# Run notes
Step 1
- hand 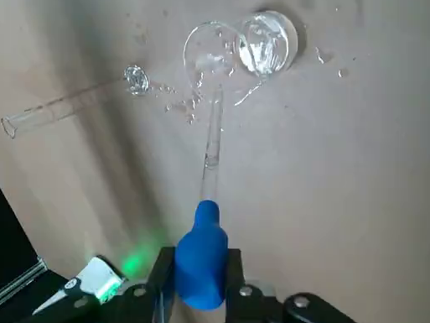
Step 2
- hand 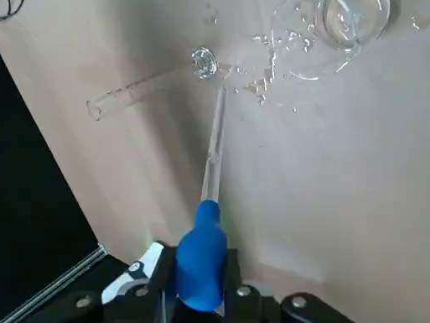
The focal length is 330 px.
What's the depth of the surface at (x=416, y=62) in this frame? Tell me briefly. 14.7 inches from the camera.
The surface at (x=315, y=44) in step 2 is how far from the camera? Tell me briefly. Around 17.4 inches.
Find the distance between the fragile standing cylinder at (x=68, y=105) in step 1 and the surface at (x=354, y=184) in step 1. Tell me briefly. Somewhere around 17.1 inches.
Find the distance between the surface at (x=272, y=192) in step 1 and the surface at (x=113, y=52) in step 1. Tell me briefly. Around 15.3 inches, point to point.
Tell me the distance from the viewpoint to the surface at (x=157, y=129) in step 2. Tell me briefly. Roughly 31.8 inches from the viewpoint.
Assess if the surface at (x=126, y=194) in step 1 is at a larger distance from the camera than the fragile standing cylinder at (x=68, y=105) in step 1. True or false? true
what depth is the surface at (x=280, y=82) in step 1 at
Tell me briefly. Somewhere near 17.2 inches.
